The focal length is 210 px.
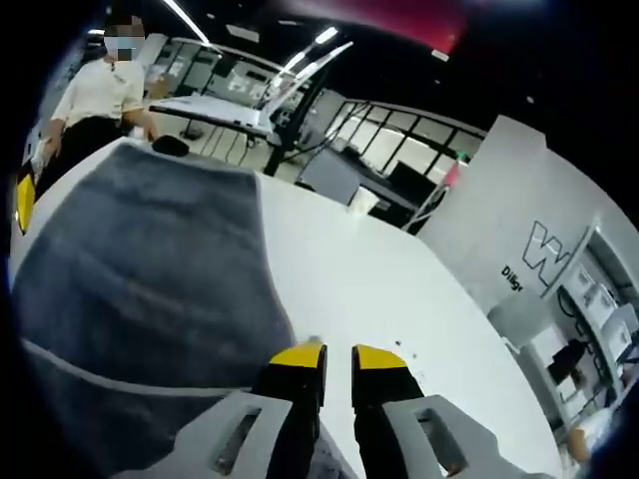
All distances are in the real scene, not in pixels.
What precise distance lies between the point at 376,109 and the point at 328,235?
5878 millimetres

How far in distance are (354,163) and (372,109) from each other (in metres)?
3.800

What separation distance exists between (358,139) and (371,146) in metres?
0.677

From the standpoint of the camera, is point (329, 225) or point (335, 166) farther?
point (335, 166)

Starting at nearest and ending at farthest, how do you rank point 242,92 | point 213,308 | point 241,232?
point 213,308
point 241,232
point 242,92

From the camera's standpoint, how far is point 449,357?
297 millimetres

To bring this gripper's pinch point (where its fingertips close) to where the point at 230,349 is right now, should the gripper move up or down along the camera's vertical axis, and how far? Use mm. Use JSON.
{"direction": "down", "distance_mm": 26}

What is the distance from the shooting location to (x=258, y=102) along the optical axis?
13.107ft

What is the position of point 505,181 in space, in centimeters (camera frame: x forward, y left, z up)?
(172.5, -200.7, 78.2)

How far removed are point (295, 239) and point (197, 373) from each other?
0.838 ft

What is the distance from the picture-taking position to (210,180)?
1.070 ft

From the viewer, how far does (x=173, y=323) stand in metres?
0.130

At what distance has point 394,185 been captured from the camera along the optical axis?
2.878m

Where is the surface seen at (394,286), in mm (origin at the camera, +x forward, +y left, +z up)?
(399, -126, -74)

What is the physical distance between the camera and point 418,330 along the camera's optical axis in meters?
0.317

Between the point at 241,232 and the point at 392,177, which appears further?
the point at 392,177

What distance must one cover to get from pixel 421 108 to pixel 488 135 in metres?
2.300

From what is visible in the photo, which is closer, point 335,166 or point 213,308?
point 213,308

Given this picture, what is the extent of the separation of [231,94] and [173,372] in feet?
18.083

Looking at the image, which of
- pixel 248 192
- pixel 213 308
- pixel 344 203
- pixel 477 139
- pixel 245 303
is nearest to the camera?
pixel 213 308

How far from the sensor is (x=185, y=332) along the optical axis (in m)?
0.131

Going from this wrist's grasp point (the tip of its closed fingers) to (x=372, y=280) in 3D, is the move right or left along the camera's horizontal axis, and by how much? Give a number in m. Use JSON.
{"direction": "right", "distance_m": 0.064}

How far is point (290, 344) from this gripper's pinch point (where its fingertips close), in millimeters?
81

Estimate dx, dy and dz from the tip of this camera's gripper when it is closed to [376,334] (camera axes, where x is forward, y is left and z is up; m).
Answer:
(0.133, -0.050, -0.058)

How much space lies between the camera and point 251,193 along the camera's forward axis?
357mm

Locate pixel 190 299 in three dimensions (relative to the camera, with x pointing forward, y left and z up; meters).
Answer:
(0.157, 0.126, -0.045)

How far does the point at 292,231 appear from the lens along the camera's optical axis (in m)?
0.361
